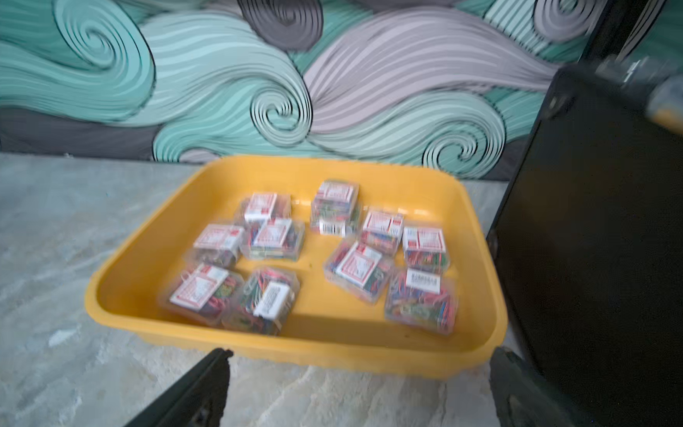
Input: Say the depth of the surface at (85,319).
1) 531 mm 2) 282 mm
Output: 2
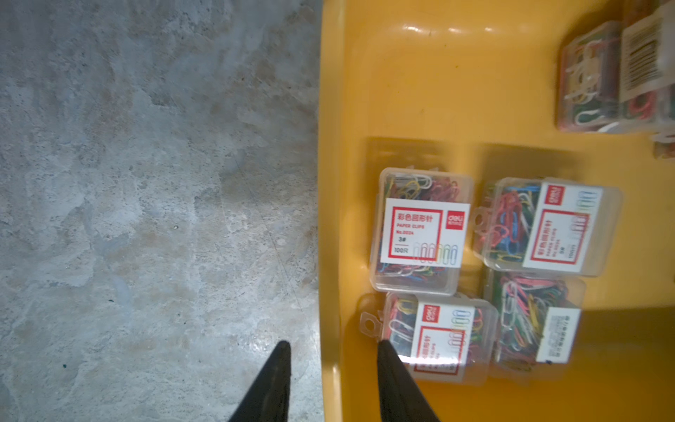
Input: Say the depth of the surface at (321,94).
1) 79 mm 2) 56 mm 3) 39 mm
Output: 1
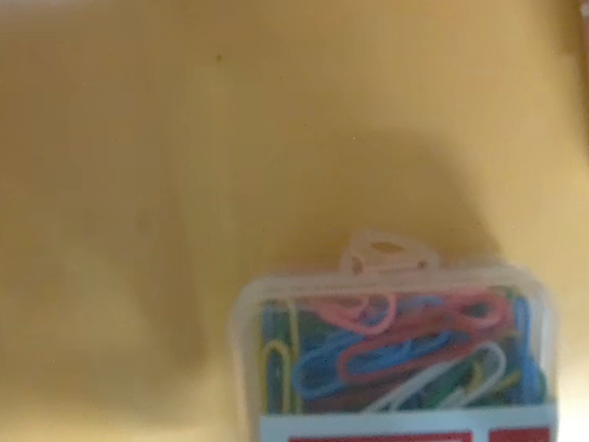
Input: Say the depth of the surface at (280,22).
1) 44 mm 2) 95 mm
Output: 2
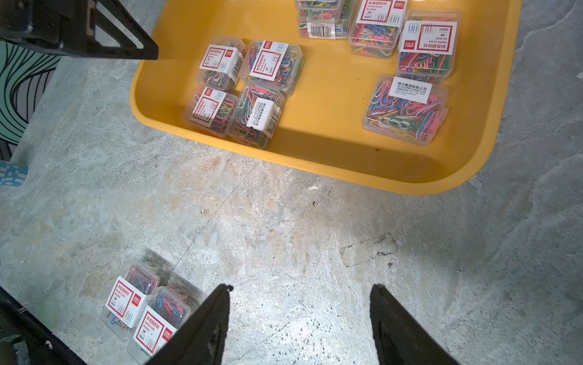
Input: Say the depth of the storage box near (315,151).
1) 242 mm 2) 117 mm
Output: 1
